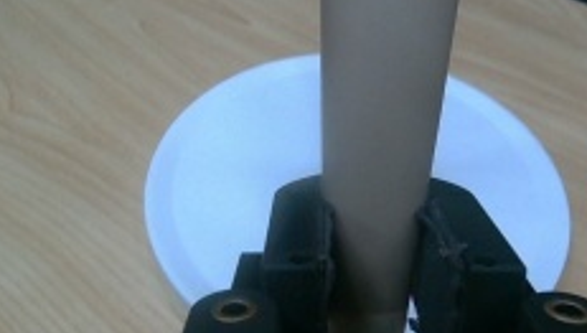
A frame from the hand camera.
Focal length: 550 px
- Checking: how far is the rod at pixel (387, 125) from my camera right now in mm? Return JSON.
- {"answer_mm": 78}
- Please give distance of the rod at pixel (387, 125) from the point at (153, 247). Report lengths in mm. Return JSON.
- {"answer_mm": 193}
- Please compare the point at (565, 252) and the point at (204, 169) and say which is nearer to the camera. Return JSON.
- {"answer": "point at (565, 252)"}
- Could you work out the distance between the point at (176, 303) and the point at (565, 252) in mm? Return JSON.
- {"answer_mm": 180}
